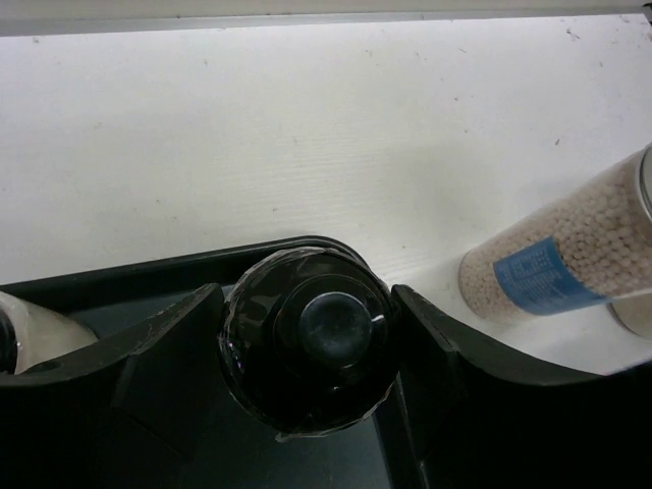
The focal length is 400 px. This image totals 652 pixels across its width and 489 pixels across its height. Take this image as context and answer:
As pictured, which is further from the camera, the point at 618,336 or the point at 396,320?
the point at 618,336

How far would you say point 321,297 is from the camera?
0.11 metres

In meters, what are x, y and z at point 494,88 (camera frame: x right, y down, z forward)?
(0.155, -0.143, 0.347)

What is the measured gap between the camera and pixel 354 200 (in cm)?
28.5

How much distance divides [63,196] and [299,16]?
0.23 meters

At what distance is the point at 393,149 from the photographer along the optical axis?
0.31 meters

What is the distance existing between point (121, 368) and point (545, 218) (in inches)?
8.12

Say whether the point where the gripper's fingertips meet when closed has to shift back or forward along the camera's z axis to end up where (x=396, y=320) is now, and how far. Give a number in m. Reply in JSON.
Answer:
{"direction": "back", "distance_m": 0.024}

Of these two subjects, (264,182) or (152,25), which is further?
(152,25)

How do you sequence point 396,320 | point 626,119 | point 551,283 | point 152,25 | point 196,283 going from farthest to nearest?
1. point 626,119
2. point 152,25
3. point 196,283
4. point 551,283
5. point 396,320

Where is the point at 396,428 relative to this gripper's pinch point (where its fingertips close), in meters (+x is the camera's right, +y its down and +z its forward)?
(0.050, 0.086, 0.078)

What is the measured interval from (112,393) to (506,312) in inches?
9.21

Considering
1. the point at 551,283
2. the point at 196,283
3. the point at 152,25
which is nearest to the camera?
the point at 551,283

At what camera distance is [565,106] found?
35.7cm

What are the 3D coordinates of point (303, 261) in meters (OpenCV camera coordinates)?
(-0.005, 0.004, 0.128)

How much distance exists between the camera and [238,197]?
270 millimetres

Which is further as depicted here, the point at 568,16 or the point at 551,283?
the point at 568,16

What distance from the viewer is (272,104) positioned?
0.981 ft

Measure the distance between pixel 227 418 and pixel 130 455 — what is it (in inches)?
6.14

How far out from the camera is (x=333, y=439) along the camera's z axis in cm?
23.2

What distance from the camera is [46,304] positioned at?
21.6cm

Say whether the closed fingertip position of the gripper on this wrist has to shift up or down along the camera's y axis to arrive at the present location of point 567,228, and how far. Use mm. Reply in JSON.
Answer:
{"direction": "up", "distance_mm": 27}

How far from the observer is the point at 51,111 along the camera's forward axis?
26.5 cm

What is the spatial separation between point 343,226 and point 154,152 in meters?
0.14

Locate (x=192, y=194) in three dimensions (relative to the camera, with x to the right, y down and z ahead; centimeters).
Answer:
(-8.4, -3.7, 26.4)

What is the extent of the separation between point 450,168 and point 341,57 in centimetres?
12.8

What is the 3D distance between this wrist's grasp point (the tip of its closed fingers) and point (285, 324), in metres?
0.04
